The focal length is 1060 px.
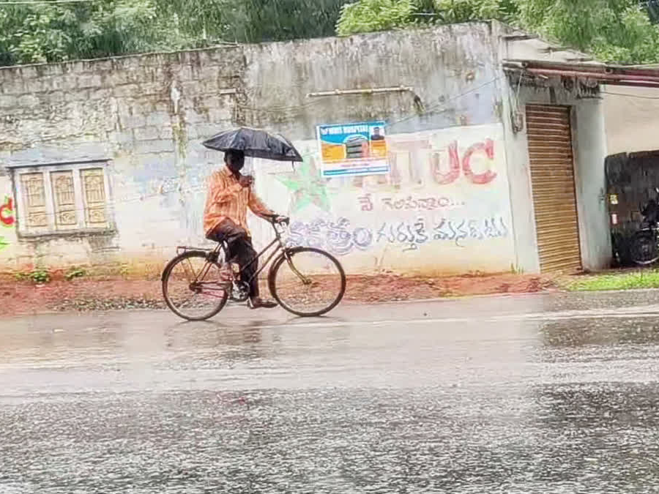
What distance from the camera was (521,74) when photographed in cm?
1511

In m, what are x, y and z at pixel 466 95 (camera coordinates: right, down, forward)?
(1.90, -2.11, 14.79)

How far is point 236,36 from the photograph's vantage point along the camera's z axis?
33492 mm

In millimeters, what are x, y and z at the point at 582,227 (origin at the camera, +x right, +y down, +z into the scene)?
(4345, -327, 18246)

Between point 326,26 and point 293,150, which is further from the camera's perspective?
point 326,26

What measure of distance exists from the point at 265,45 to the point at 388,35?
181 centimetres

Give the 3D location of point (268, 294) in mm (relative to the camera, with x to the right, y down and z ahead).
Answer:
(-751, 584, 13037)

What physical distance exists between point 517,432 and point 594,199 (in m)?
14.4

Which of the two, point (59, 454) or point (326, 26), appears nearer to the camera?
point (59, 454)

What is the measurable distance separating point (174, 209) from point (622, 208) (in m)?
8.52

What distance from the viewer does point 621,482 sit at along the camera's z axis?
434 centimetres

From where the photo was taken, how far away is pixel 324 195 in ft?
50.4

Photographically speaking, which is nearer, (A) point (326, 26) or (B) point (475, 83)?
(B) point (475, 83)

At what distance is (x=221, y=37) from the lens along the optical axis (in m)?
33.5

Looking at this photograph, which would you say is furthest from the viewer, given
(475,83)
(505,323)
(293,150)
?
(475,83)

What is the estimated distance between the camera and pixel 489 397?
6022 millimetres

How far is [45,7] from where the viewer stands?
27.9 meters

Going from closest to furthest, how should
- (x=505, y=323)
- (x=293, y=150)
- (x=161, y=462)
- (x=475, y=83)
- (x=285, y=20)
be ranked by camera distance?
(x=161, y=462)
(x=505, y=323)
(x=293, y=150)
(x=475, y=83)
(x=285, y=20)

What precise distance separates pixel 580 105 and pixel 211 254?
9.57m

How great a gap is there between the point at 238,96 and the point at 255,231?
201 centimetres

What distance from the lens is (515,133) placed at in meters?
15.1

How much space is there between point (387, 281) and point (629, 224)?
685cm

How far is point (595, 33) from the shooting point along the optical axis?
831 inches
